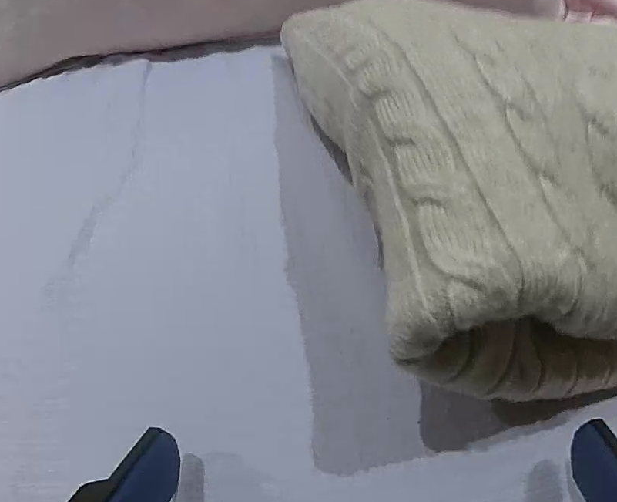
**Out of point (410, 294) and the lavender sheet at (32, 293), which is closer in? Answer in a sentence.**
Out of point (410, 294) and the lavender sheet at (32, 293), closest to the camera is point (410, 294).

**How far is point (306, 295) from me, looking through this camera? Tell me briefly.**
Point (306, 295) has a depth from the camera of 145 millimeters.

**how far is the lavender sheet at (32, 293) from point (134, 427) in real life
Answer in a sentence.**
As the crow flies, point (134, 427) to the lavender sheet at (32, 293) is 72 millimeters.

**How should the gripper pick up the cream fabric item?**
Pinch a thick fold of it gently and lift slowly, so that the yarn doesn't snag or stretch.

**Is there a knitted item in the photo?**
Yes, there is.

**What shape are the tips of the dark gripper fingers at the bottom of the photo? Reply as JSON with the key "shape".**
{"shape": "rounded"}

**what is distance of point (71, 362) to the camera
Tell me briefly.**
From the lens, point (71, 362) is about 134 millimeters away.

